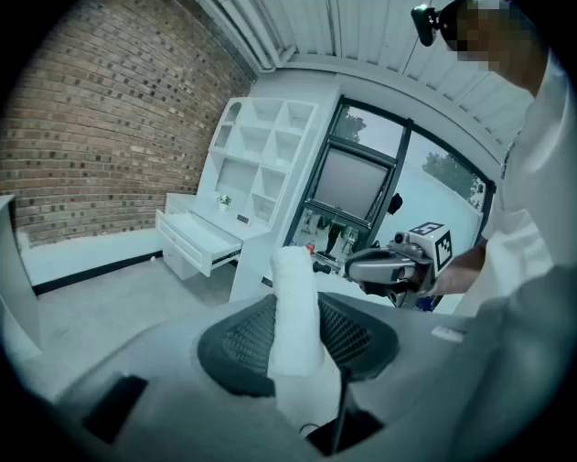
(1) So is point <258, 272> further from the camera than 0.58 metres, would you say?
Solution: yes
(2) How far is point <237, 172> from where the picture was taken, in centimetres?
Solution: around 149.7 centimetres
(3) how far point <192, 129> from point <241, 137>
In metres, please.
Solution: around 0.527 metres
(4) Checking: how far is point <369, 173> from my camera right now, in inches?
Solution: around 57.8 inches
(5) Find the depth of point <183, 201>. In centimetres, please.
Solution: around 102.0 centimetres
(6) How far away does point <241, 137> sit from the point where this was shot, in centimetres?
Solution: around 122.8 centimetres
